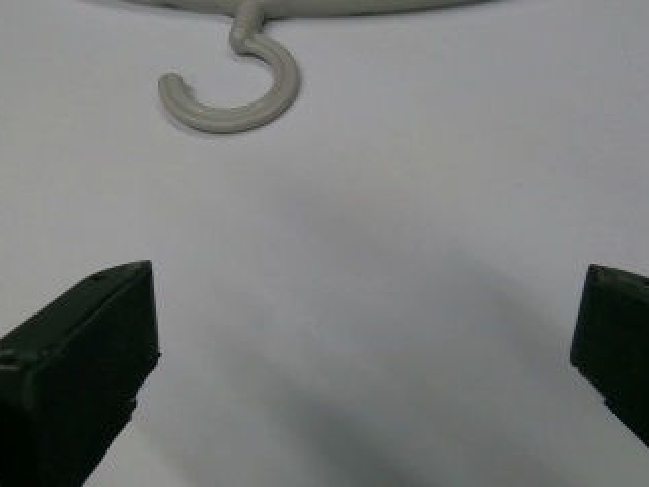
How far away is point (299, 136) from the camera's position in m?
0.190

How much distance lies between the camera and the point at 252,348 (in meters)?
0.141

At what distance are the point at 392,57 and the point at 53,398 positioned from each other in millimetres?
205

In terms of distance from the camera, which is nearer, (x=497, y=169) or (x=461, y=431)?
(x=461, y=431)

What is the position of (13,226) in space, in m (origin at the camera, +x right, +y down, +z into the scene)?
(-0.122, -0.007, 0.170)

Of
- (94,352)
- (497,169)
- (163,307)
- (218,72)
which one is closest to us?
(94,352)

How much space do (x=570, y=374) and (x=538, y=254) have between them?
42 mm

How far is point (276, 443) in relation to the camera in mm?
126

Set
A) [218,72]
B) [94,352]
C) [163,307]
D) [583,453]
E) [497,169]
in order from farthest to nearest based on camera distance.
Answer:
[218,72]
[497,169]
[163,307]
[583,453]
[94,352]

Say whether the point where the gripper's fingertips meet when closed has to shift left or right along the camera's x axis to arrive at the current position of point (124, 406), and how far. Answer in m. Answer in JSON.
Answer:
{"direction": "left", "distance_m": 0.043}

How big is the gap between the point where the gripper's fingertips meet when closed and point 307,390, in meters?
0.045

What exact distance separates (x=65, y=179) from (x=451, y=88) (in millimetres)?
173

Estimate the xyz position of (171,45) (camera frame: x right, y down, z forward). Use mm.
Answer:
(-80, -103, 228)

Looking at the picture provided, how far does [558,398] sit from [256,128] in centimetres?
15.2

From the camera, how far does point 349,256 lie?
158 millimetres

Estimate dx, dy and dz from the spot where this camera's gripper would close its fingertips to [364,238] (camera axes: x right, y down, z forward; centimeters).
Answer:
(0.7, -0.8, 4.9)

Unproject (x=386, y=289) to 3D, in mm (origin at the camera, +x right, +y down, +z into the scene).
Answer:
(21, 16, 151)

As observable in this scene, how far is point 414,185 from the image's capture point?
6.84 inches

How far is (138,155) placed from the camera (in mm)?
188

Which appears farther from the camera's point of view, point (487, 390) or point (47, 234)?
point (47, 234)

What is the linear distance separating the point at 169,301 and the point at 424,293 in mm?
87

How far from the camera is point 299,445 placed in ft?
0.411

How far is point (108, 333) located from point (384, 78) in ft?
0.581

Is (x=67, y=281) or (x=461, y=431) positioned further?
(x=67, y=281)

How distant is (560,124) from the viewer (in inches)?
7.40

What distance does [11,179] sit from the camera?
18.3cm

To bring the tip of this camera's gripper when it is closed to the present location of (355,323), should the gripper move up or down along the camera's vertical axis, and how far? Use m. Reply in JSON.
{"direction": "down", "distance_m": 0.020}
